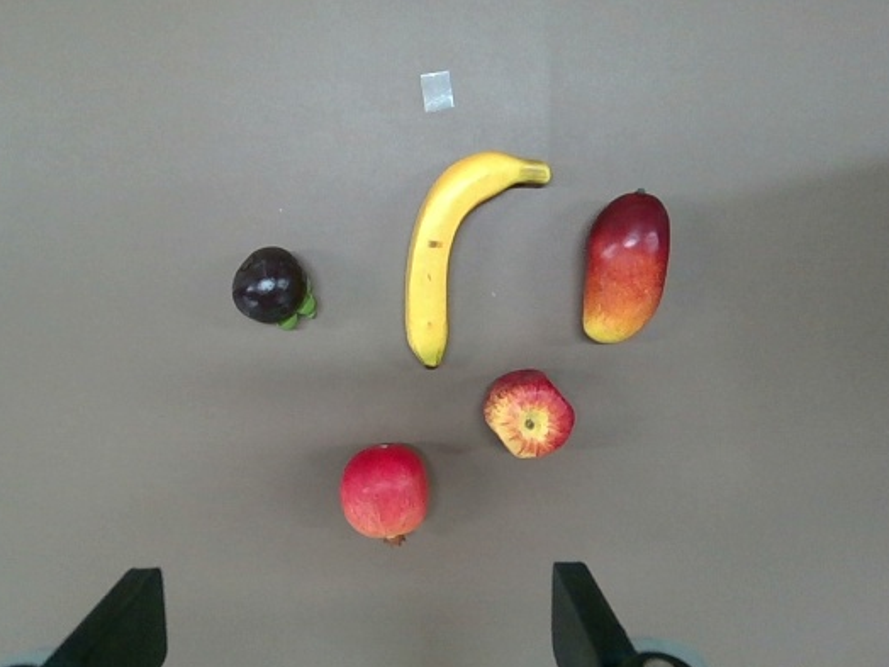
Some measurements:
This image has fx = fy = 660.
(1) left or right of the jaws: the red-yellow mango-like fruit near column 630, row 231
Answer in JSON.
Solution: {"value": "right"}
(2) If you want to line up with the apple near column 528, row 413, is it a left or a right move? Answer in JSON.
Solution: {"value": "right"}
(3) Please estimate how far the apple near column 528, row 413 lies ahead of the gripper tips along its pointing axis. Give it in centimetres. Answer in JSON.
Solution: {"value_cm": 35.1}
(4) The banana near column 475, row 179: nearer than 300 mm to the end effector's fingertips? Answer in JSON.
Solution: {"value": false}
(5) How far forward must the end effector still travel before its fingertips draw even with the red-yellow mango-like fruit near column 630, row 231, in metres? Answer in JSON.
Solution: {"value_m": 0.344}
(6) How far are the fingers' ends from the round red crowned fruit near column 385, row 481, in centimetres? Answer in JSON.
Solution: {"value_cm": 37.8}
